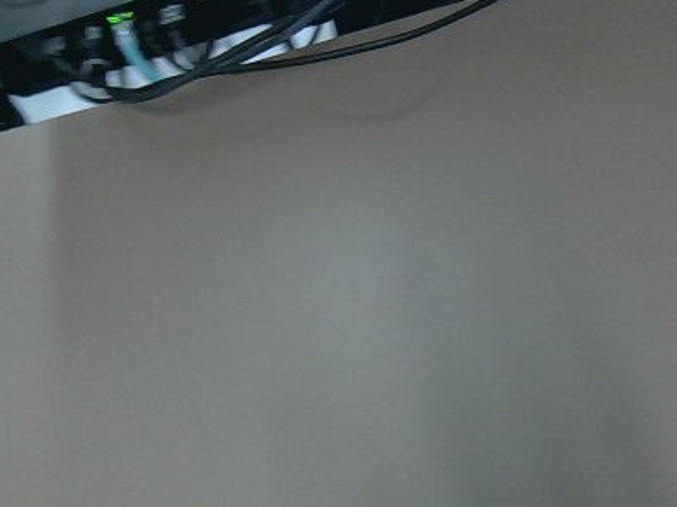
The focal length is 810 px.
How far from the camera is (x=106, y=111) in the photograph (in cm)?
58.0

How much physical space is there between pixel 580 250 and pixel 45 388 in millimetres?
306

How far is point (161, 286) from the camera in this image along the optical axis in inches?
19.08

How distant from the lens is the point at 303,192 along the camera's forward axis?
49.3cm

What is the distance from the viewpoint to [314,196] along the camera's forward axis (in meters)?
0.491

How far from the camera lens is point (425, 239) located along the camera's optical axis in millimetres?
453

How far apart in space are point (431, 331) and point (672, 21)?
22.1 centimetres

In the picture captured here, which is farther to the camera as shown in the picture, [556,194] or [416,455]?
[556,194]

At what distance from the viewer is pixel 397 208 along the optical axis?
0.471 m

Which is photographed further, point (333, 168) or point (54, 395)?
point (333, 168)

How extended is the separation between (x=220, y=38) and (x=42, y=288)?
224 millimetres

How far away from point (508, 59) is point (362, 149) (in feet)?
0.336

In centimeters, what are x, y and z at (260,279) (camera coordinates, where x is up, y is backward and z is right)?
(-1.5, -46.9, -4.5)

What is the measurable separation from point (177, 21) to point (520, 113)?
10.59 inches

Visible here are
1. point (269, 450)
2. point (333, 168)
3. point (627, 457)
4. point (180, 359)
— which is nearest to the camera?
point (627, 457)

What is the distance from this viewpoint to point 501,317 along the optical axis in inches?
15.99

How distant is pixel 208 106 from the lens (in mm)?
551

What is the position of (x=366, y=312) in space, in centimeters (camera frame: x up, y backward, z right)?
(-3.3, -44.2, 1.5)

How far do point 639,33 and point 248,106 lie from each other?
0.244 meters

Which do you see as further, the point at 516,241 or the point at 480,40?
the point at 480,40

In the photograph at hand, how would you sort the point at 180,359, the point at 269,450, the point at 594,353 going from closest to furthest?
the point at 594,353, the point at 269,450, the point at 180,359

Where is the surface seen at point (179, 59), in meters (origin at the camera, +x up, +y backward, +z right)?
(0.142, -0.608, -0.117)

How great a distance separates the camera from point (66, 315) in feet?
1.600
